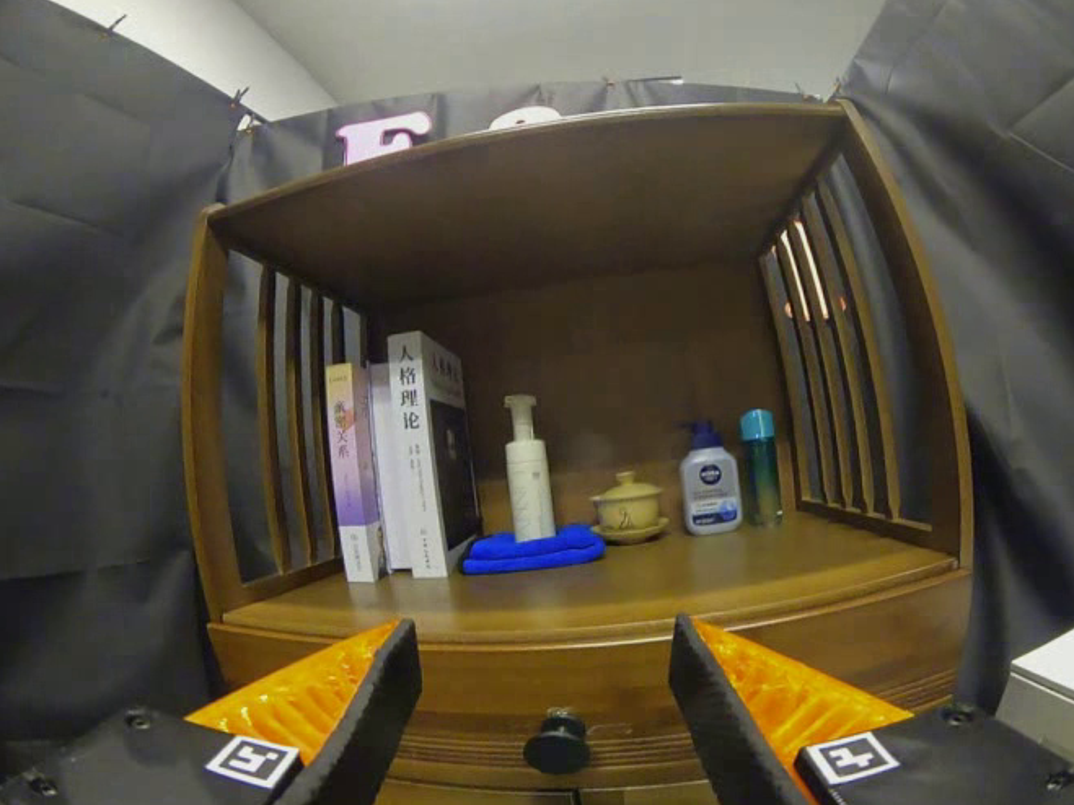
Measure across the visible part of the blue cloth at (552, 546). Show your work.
Physical span ~ 12.7 cm
Edges: (465, 557), (603, 541)
Apparent span = sqrt((603 - 465)**2 + (557 - 541)**2) = 139 px
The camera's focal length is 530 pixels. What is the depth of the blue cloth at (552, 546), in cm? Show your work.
Distance = focal length * physical span / apparent span = 530 * 12.7 / 139 = 48.4 cm
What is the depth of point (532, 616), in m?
0.310
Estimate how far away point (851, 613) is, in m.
0.243
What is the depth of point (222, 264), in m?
0.373
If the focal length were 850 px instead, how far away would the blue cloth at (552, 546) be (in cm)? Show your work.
Distance = focal length * physical span / apparent span = 850 * 12.7 / 139 = 77.7 cm
